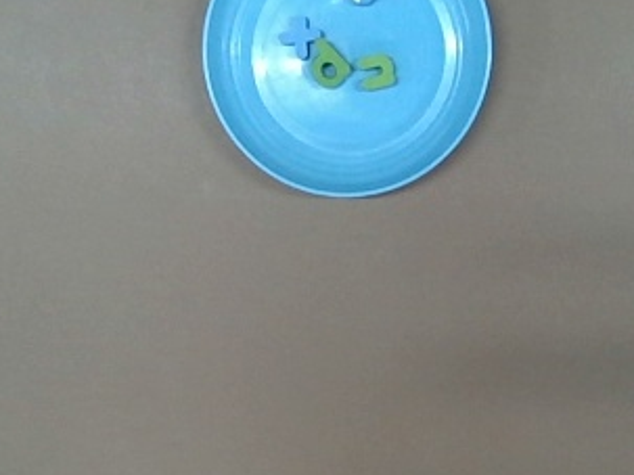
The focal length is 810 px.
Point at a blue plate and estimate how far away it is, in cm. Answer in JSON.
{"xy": [346, 21], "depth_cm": 57.4}
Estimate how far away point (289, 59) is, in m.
0.58
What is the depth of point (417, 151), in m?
0.58
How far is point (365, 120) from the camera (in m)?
0.59
